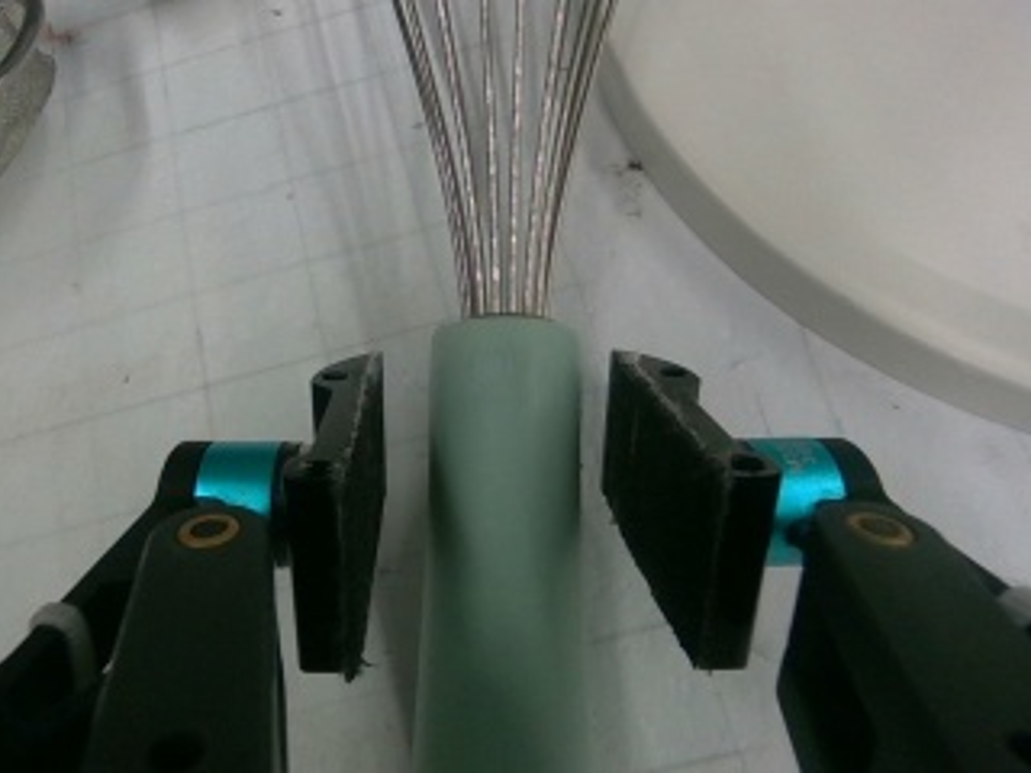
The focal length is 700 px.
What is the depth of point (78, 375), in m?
0.14
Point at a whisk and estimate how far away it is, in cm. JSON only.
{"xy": [513, 536], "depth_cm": 7.8}
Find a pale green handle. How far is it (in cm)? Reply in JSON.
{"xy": [504, 684], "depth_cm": 7.5}
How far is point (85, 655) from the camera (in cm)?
6.2
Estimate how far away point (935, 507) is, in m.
0.11
